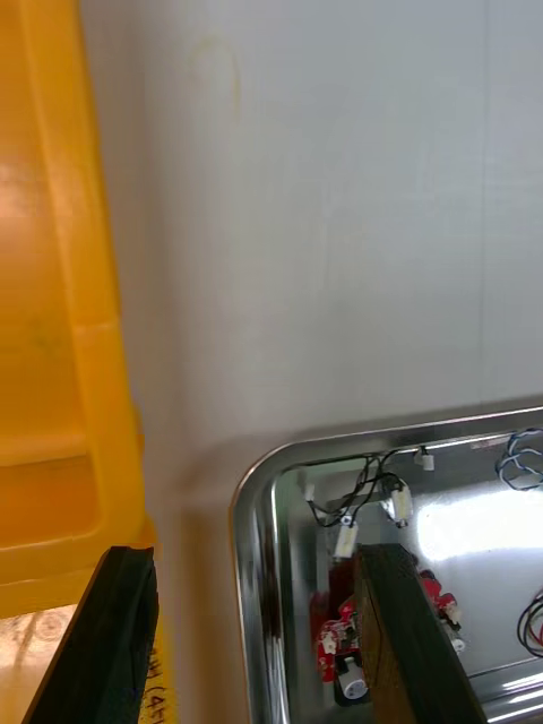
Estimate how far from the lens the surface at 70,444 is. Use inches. 9 inches.
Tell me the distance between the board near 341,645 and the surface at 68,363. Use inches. Best guess: 9 inches.
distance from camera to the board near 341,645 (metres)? It's about 0.26 metres away.
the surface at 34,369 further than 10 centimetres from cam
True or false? True
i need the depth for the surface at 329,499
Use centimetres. I'd say 26 centimetres.
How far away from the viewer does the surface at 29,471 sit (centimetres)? About 22 centimetres from the camera.
